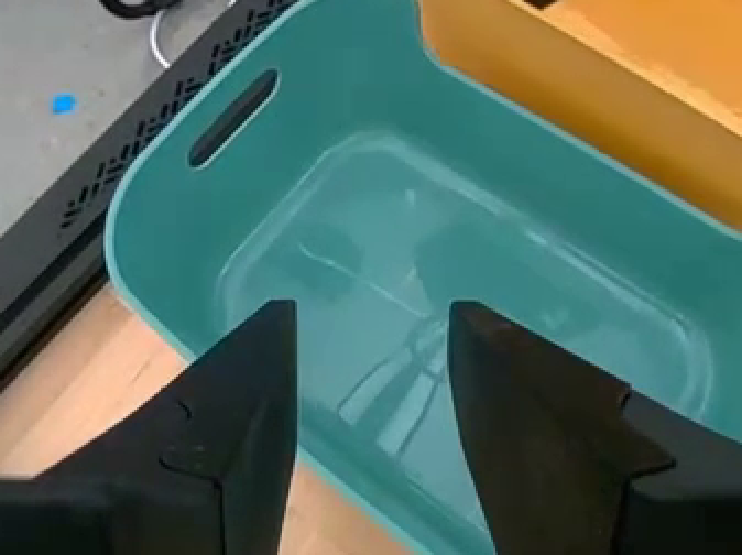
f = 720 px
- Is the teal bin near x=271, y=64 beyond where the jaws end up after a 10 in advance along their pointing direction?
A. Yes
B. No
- B
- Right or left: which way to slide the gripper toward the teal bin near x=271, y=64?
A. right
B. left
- B
